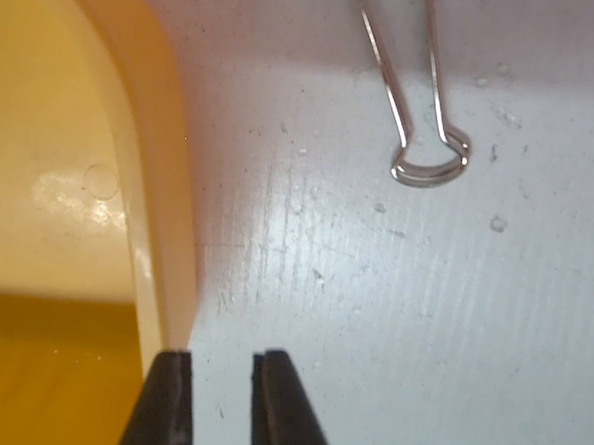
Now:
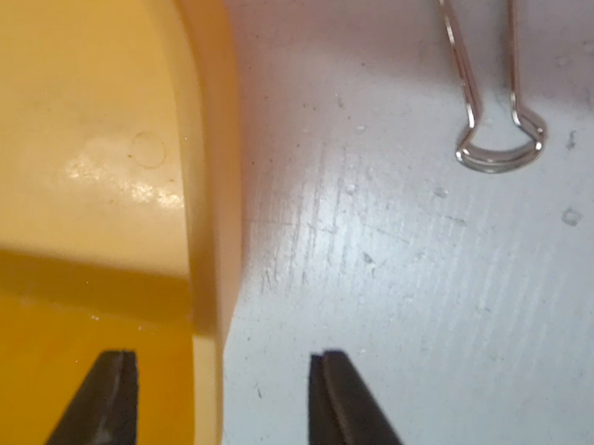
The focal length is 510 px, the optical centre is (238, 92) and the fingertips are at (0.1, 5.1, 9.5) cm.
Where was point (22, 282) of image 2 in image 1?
out of view
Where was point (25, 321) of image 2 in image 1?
out of view
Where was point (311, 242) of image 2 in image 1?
[263, 262]
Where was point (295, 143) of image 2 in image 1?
[243, 168]
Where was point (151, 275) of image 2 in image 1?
[105, 303]
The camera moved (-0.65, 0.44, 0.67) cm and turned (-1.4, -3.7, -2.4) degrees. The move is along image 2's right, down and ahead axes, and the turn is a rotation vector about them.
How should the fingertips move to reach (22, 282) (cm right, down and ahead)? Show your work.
Match in image 1: out of view, so can't triangulate
Estimated depth ≈ 20.6 cm
Right of the camera ≈ -8.7 cm
Down from the camera ≈ 7.2 cm
From the fingertips = (right, down, depth) − fingertips = (-8.7, 7.2, 20.6) − (0.1, 5.1, 9.5) = (-8.8, 2.1, 11.1) cm
Between the fingers? no
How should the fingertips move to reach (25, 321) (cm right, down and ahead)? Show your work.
Match in image 1: out of view, so can't triangulate
Estimated depth ≈ 20.2 cm
Right of the camera ≈ -8.4 cm
Down from the camera ≈ 8.4 cm
From the fingertips = (right, down, depth) − fingertips = (-8.4, 8.4, 20.2) − (0.1, 5.1, 9.5) = (-8.5, 3.3, 10.7) cm
Between the fingers? no
